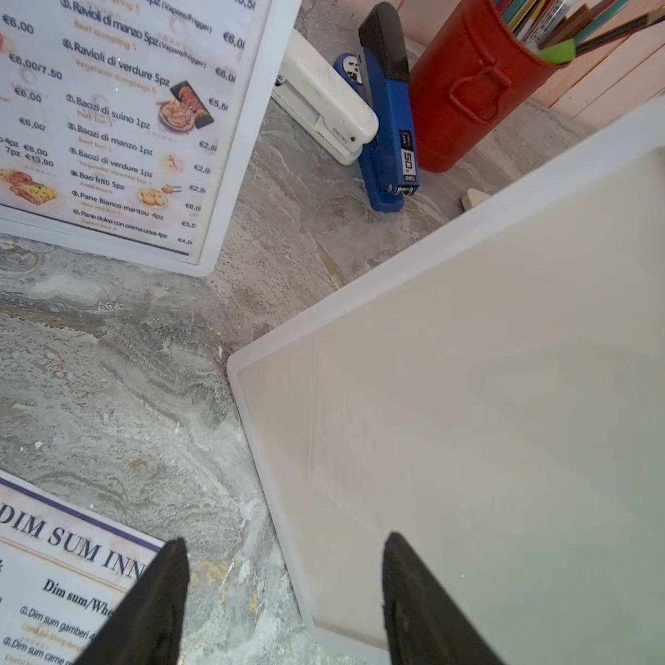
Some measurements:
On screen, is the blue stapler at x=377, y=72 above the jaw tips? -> yes
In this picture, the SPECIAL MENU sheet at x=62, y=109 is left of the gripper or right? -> left
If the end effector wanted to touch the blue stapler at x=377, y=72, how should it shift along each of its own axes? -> right by 77 millimeters, up by 133 millimeters, forward by 304 millimeters
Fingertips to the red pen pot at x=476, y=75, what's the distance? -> 334 millimeters
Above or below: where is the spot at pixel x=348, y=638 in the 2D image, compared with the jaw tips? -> below
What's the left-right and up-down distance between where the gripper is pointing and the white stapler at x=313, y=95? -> right by 23 millimeters, up by 116 millimeters
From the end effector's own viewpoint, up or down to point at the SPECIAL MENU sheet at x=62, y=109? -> up
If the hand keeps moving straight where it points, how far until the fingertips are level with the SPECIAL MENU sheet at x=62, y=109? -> 124 millimeters
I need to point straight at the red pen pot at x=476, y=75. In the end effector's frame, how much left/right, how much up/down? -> right by 145 millimeters, up by 128 millimeters
